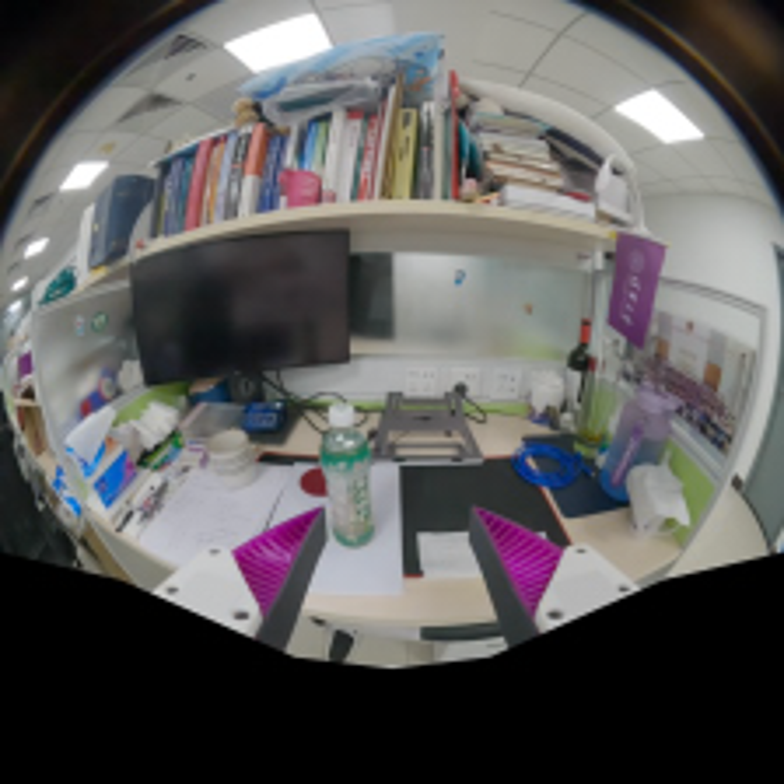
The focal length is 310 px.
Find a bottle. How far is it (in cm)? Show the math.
Position in the image: (348, 481)
Edge pixels: (324, 475), (369, 473)
Span in the image = √((369 − 324)² + (475 − 473)²) = 45 px
True span ≈ 5.5 cm
Distance = focal length × true span / span in the image = 310 × 5.5 / 45 = 37.9 cm
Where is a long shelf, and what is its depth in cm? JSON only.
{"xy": [351, 218], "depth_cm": 49.0}
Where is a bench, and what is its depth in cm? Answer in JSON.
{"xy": [442, 600], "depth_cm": 32.1}
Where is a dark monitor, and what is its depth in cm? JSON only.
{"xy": [239, 302], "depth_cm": 61.1}
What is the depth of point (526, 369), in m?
0.766
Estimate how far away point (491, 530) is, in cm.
12.3
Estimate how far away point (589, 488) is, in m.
0.492
